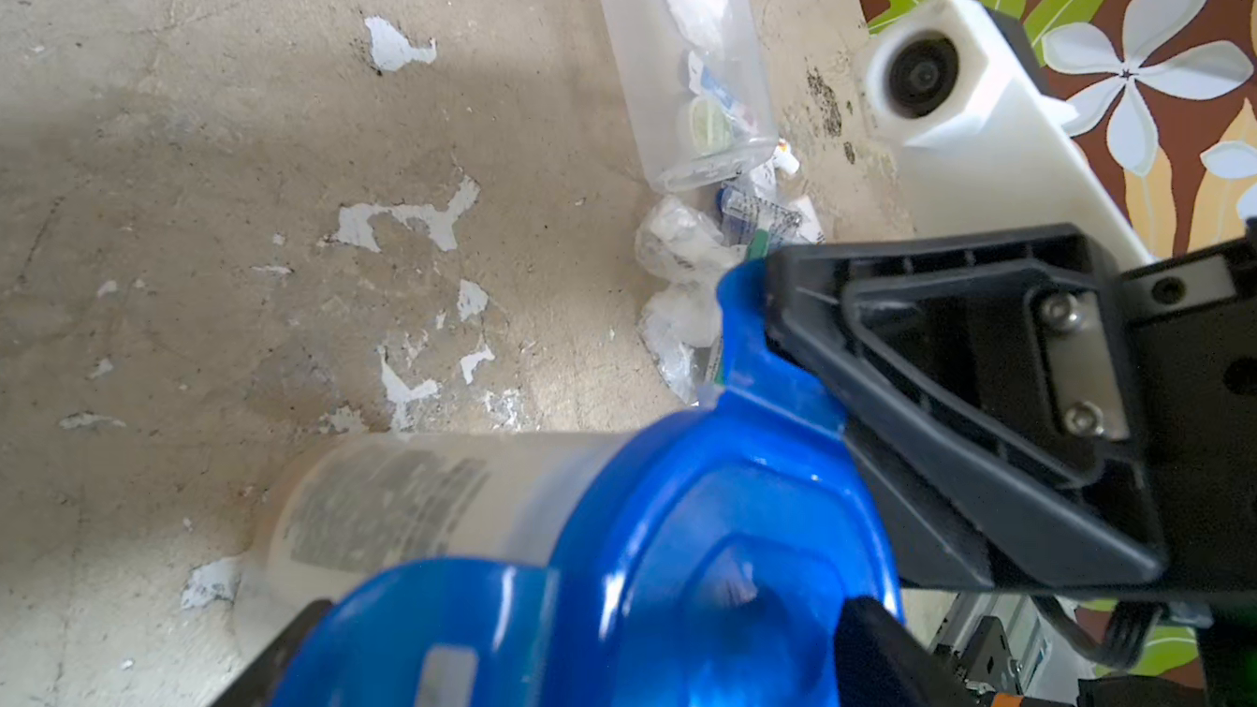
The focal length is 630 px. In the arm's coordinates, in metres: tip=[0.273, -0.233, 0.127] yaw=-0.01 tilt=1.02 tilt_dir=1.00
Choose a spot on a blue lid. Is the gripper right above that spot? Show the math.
Blue lid: at (654, 694)
Where the gripper would land: (598, 636)
Gap right in the image ≈ -0.007 m (measured parallel to the ground, though from here the point appears right of the landing spot)
Gap up in the image ≈ -0.003 m
Image right, in the arm's axes = (cos(yaw), sin(yaw)) = (cos(-0.01), sin(-0.01)) = (1.000, -0.010)
Image up, in the arm's axes = (-sin(yaw), cos(yaw)) = (0.010, 1.000)
Move = gap right × image right + gap up × image up = -0.007 × (1.000, -0.010) + (-0.003) × (0.010, 1.000) = (-0.007, -0.003) m
Target = tip + move = (0.273, -0.233) + (-0.007, -0.003) = (0.266, -0.236) m
Length of the move = √((-0.007)² + (-0.003)²) = 0.008 m
Lined up (within 0.02 m)? 0.008 < 0.02, so yes
